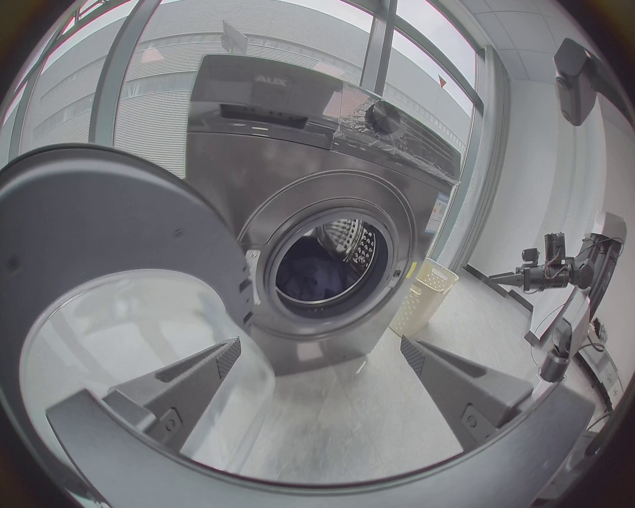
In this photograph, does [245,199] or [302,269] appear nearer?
[245,199]

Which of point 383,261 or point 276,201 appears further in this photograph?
point 383,261

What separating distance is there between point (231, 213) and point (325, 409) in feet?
2.201

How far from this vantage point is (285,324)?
0.421 meters

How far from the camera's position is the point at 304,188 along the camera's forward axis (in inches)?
10.54

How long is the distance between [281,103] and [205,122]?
0.106 meters

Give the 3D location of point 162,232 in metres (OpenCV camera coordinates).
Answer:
(-0.119, -0.016, 0.104)

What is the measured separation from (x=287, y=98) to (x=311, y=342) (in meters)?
0.576

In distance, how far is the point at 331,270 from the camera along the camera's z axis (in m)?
0.543

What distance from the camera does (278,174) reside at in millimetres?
242

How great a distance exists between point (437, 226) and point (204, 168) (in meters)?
0.551

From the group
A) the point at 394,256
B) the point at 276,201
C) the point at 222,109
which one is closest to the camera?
the point at 222,109

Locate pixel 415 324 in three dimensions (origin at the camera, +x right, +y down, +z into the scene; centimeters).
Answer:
(51.1, 37.1, 77.5)

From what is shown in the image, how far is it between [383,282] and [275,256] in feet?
1.035

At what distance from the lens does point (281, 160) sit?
233 mm

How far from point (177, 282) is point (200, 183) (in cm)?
15.9

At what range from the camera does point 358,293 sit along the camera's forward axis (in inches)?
20.26

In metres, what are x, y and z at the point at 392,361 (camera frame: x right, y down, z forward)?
(0.355, 0.513, 0.686)

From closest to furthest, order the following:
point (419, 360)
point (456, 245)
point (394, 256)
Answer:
point (419, 360)
point (394, 256)
point (456, 245)

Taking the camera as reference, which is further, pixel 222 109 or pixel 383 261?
pixel 383 261

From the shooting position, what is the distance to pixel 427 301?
0.692 metres

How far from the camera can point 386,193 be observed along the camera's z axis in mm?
321

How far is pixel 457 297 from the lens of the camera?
1.298 meters
